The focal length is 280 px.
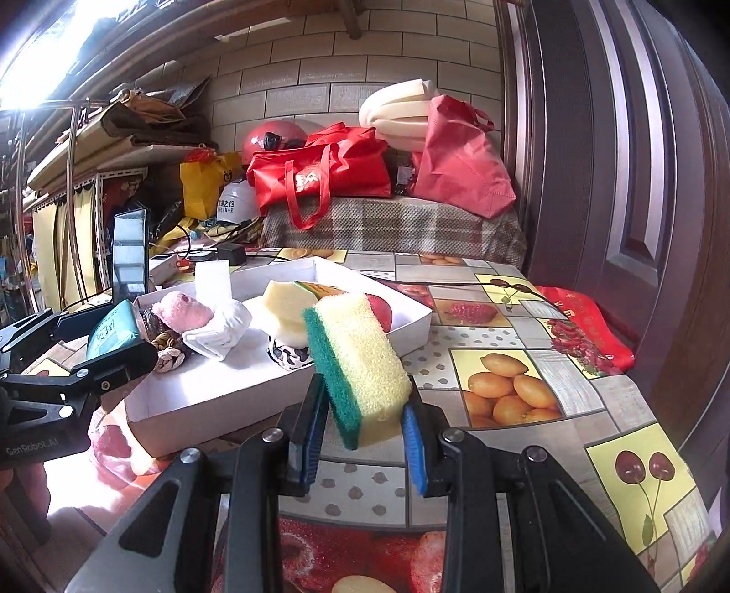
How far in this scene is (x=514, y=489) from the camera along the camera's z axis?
60 mm

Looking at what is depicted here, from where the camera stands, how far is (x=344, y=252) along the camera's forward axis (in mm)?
625

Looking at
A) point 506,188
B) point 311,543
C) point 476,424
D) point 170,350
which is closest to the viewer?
point 311,543

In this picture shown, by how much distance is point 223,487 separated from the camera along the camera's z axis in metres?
0.064

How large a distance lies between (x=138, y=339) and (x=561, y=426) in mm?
318

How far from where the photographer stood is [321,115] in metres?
0.901

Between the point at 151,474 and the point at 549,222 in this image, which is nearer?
the point at 151,474

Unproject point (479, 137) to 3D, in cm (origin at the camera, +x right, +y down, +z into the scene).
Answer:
(31.7, -46.1, 60.8)

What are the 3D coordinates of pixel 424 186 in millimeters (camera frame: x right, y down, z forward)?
(169, -331, 698)

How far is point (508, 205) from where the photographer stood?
0.595 metres

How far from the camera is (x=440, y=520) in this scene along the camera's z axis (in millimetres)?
131

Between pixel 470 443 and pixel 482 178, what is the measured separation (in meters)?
0.690

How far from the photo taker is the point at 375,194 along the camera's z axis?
2.380 ft

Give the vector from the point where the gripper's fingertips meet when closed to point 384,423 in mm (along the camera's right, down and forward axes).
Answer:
(7, 4, -34)

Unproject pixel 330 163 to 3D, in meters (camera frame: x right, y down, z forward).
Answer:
(-0.082, -0.375, 0.654)

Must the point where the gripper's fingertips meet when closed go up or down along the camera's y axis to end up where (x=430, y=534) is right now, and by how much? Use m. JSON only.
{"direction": "down", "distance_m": 0.096}

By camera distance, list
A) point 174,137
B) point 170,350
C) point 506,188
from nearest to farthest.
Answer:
point 170,350 < point 506,188 < point 174,137

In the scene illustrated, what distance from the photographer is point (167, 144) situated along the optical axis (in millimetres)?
668

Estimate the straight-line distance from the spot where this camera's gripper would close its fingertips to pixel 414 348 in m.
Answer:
0.177

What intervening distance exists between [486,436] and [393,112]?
2.659ft

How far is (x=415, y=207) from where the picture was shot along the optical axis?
0.685m

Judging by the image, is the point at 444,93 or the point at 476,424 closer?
the point at 476,424

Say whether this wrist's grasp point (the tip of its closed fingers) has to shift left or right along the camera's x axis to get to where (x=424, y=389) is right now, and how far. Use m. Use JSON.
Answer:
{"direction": "right", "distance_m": 0.056}

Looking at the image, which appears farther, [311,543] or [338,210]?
[338,210]

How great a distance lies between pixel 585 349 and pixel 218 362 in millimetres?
448

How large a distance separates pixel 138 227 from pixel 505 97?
3.473 feet

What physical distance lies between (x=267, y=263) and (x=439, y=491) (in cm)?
57.8
